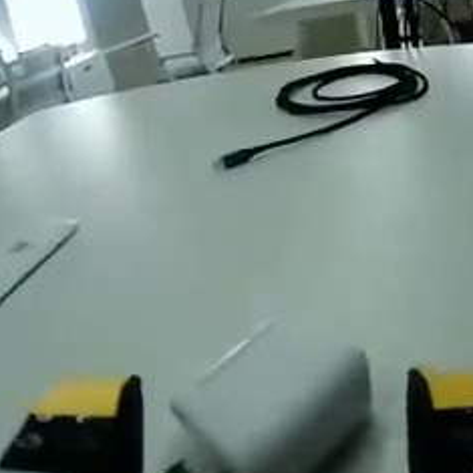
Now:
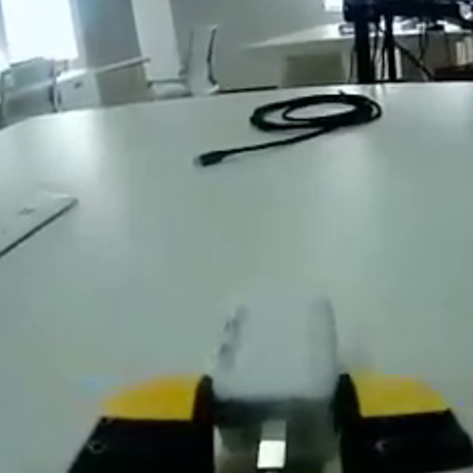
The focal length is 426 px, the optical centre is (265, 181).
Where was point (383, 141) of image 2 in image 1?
[432, 119]
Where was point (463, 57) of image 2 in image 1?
out of view
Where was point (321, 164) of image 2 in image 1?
[373, 157]
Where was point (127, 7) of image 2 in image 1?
out of view
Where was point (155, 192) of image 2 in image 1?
[176, 206]
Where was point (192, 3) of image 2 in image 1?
out of view
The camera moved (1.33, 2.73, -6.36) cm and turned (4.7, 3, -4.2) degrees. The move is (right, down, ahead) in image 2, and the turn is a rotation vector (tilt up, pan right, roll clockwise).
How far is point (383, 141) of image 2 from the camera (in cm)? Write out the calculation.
Match in image 1: (432, 119)
Lens distortion: too large to triangulate
Depth: about 39.0 cm
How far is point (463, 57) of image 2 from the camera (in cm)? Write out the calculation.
Match in image 1: out of view, so can't triangulate
Depth: about 216.5 cm
